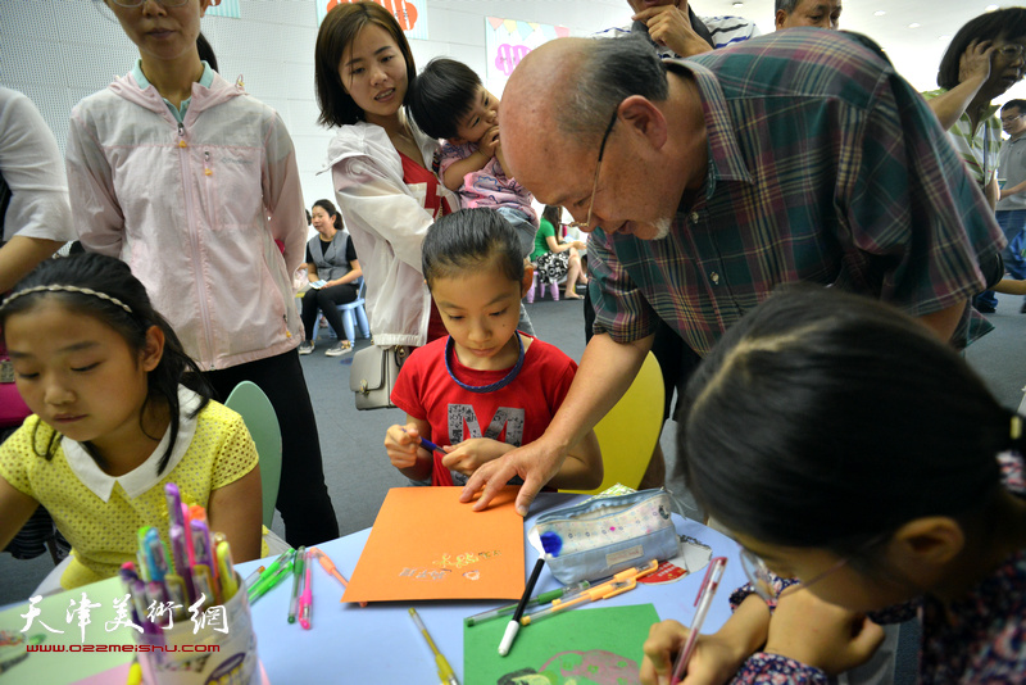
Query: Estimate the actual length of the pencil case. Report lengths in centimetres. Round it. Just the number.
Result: 18
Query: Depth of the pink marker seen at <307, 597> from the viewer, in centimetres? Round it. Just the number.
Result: 87
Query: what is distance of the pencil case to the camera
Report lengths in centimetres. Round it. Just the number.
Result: 93
